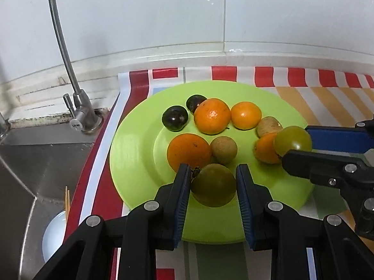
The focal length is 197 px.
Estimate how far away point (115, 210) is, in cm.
15.2
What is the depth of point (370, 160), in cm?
18.9
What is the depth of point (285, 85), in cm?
32.1
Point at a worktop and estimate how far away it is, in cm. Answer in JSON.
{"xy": [359, 106], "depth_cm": 27.9}
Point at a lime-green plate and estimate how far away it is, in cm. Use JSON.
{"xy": [138, 158], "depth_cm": 18.5}
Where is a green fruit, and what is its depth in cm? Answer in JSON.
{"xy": [213, 185], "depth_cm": 11.0}
